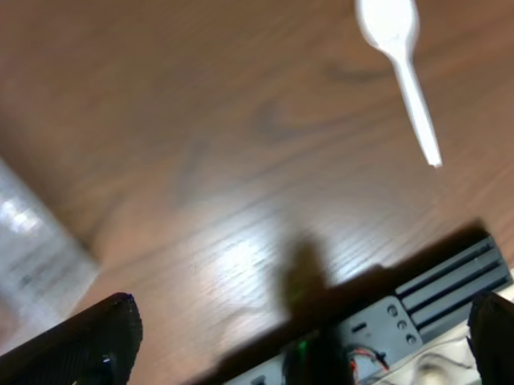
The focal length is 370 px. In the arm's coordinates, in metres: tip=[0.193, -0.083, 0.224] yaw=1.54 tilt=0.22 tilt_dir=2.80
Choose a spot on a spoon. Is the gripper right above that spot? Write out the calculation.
Spoon: at (386, 4)
Where the gripper would land: (280, 165)
Error right in the image ~ 0.085 m
Error up in the image ~ 0.133 m
Image right, in the arm's axes = (cos(yaw), sin(yaw)) = (cos(1.54), sin(1.54)) = (0.031, 1.000)
Image up, in the arm's axes = (-sin(yaw), cos(yaw)) = (-1.000, 0.031)
Move = error right * image right + error up * image up = 0.085 * (0.031, 1.000) + 0.133 * (-1.000, 0.031) = (-0.130, 0.089) m
Goal = tip + move = (0.193, -0.083) + (-0.130, 0.089) = (0.063, 0.006) m
Distance to move = sqrt((-0.130)**2 + 0.089**2) = 0.158 m
Lined up (within 0.02 m)? 0.158 >= 0.02, so no
